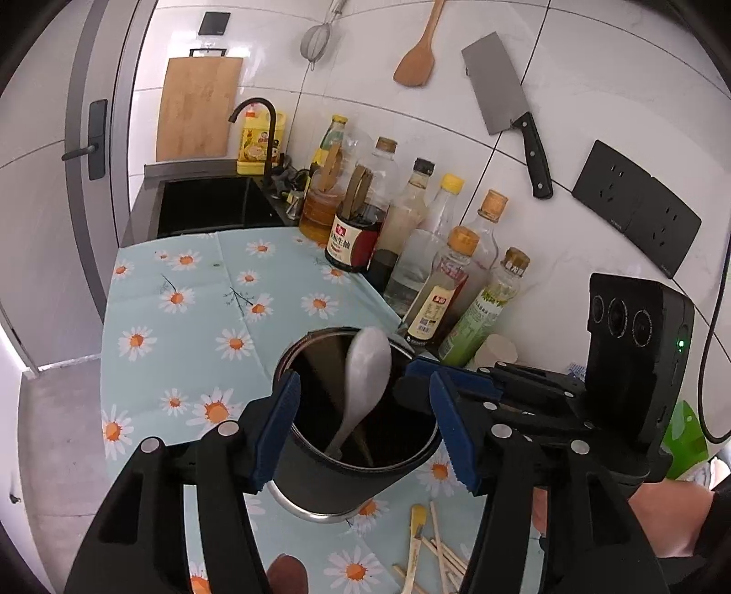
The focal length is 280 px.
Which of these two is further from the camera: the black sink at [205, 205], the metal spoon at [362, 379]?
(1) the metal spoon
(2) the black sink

(2)

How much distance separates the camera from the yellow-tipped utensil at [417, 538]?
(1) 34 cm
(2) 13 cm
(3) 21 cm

(3)

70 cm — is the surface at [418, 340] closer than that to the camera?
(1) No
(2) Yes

(2)

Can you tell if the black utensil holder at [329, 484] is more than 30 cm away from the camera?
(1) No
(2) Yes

(1)

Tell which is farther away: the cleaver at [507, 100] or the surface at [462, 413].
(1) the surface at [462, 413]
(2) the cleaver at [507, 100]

(2)

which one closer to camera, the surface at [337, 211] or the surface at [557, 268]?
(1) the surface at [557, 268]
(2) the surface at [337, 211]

(1)

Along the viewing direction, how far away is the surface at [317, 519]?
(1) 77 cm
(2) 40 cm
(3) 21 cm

(3)

